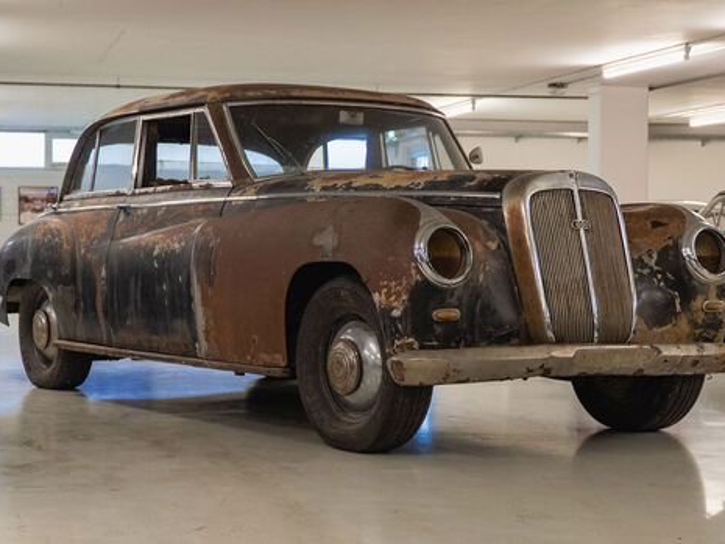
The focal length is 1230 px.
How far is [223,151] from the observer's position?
606 centimetres

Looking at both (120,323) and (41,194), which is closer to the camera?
(120,323)

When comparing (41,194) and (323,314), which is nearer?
(323,314)

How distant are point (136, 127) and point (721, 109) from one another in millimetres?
18367

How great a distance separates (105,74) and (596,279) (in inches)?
570

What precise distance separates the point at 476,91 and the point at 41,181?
34.1 feet

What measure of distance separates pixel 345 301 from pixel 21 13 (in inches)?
389

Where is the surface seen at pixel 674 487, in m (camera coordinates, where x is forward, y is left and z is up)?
(4.52, -1.15, -0.79)

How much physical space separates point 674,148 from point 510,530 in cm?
2476

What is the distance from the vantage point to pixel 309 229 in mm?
5184

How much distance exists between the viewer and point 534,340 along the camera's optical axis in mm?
4951

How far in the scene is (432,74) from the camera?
59.8 feet

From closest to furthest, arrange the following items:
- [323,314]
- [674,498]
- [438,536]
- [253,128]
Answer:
[438,536]
[674,498]
[323,314]
[253,128]

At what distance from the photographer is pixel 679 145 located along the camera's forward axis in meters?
27.4

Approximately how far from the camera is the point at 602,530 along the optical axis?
377 cm

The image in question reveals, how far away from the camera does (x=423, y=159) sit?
21.2 feet

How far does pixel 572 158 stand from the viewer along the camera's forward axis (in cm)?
2736

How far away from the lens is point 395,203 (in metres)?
4.88

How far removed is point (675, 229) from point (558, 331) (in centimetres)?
89

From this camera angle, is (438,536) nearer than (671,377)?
Yes

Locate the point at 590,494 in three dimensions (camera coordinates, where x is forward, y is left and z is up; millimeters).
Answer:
(4341, -806, -790)

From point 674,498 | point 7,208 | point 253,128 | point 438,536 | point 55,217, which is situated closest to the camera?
point 438,536

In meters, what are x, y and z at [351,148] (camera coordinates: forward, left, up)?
(6.20, 0.06, 0.62)
